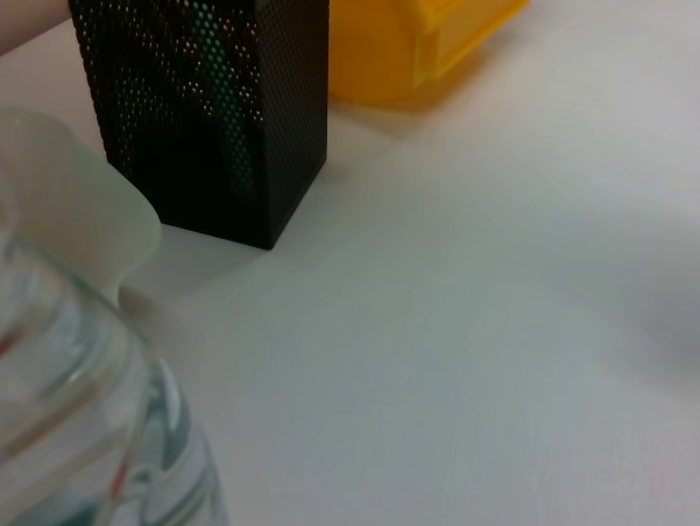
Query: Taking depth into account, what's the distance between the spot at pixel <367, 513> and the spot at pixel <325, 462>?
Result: 2.1 centimeters
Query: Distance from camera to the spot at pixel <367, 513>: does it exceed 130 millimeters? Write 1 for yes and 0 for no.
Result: 1
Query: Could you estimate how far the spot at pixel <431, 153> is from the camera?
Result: 34.7 centimeters
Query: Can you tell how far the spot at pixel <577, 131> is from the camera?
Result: 36.4 centimeters
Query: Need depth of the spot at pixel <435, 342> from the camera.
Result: 26.0 centimeters
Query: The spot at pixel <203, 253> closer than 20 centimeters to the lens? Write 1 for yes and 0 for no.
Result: 0
